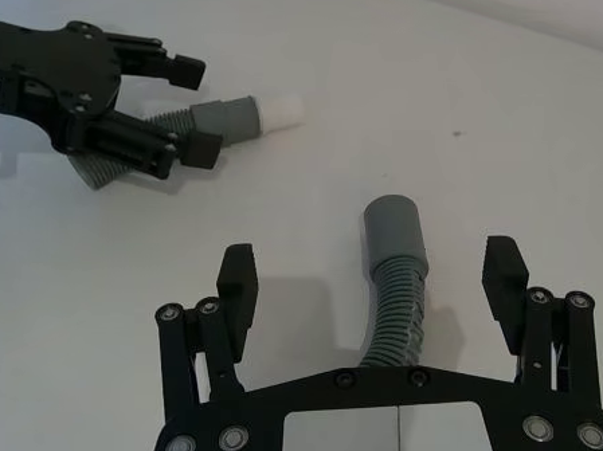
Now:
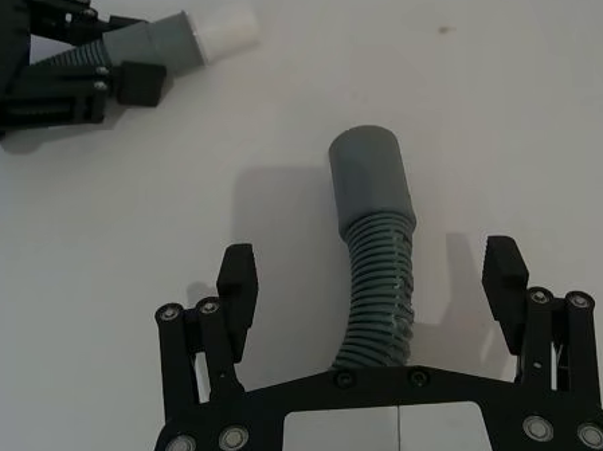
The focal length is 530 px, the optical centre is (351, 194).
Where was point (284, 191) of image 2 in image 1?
[318, 244]
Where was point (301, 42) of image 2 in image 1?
[336, 133]
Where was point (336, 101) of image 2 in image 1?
[362, 180]
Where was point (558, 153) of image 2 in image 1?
[536, 231]
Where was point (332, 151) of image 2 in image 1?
[365, 214]
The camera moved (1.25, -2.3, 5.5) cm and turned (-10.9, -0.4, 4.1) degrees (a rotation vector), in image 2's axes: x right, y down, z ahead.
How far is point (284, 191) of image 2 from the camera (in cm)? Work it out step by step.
Same point in image 1: (318, 244)
Lens distortion: small
With the camera's turn undone = (318, 244) rotated by (10.9, 0.4, -4.1) degrees = (322, 145)
Shift in y = 145 - 191 = -46 px
Pixels from centre = 145 - 194 = -49 px
Depth = (focal length · move down - pixels from centre · move ahead) / shift = (530 · (-2.3) - (-49) · 5.5) / (-46) = (-1219 - (-269.5)) / (-46) = -949.5 / (-46) = 20.6 cm
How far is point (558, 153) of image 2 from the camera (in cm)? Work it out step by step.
Same point in image 1: (536, 231)
Lens distortion: small
With the camera's turn undone = (536, 231) rotated by (10.9, 0.4, -4.1) degrees = (540, 116)
Shift in y = 116 - 153 = -37 px
Pixels from centre = 116 - 194 = -78 px
Depth = (focal length · move down - pixels from centre · move ahead) / shift = (530 · (-2.3) - (-78) · 5.5) / (-37) = (-1219 - (-429)) / (-37) = -790 / (-37) = 21.4 cm
